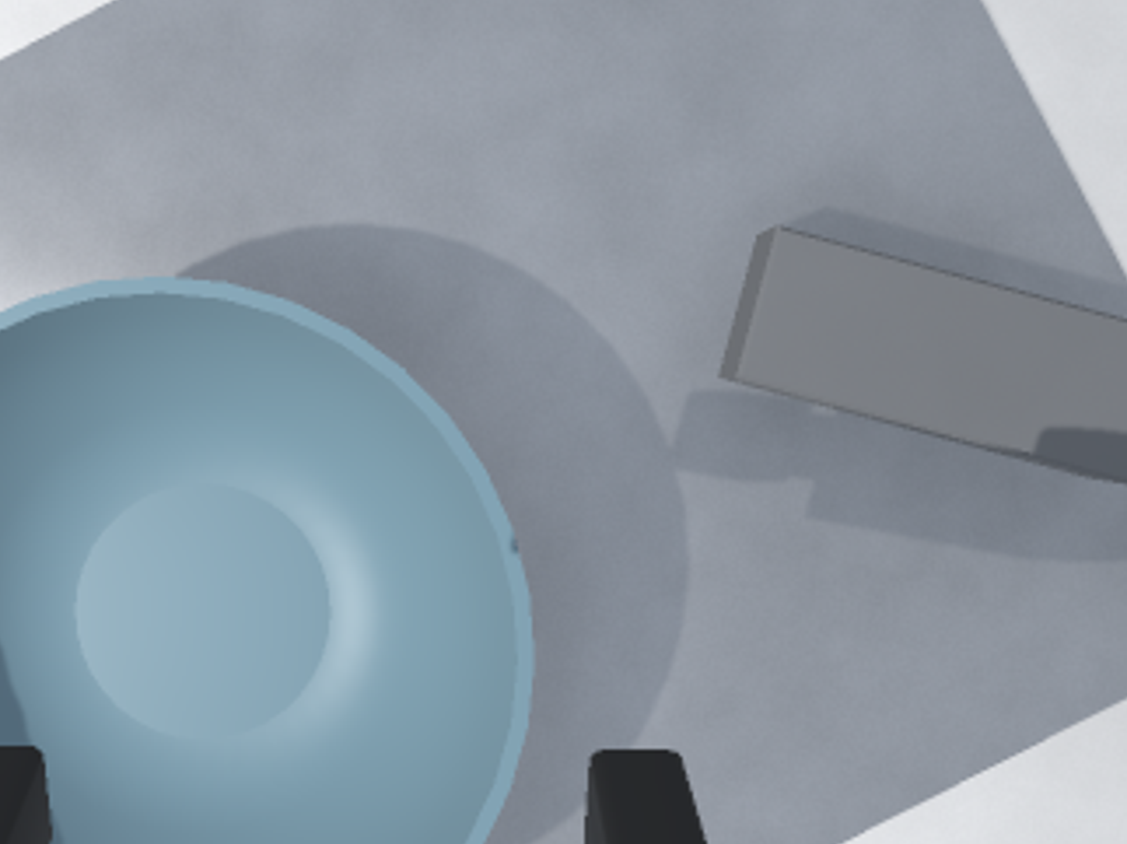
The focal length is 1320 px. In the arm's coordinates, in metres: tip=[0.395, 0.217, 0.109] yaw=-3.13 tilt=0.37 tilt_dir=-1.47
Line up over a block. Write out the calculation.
Block: at (946, 355)
Spot straight below the gripper: (383, 601)
Error right in the image ~ 0.112 m
Error up in the image ~ 0.053 m
Image right, in the arm's axes = (cos(yaw), sin(yaw)) = (cos(-3.13), sin(-3.13)) = (-1.000, -0.012)
Image up, in the arm's axes = (-sin(yaw), cos(yaw)) = (0.012, -1.000)
Move = error right * image right + error up * image up = 0.112 * (-1.000, -0.012) + 0.053 * (0.012, -1.000) = (-0.111, -0.054) m
New position = tip + move = (0.395, 0.217) + (-0.111, -0.054) = (0.284, 0.163) m
Length of the move = sqrt((-0.111)**2 + (-0.054)**2) = 0.123 m
Lined up to begin with (within 0.02 m)? 0.123 >= 0.02, so no
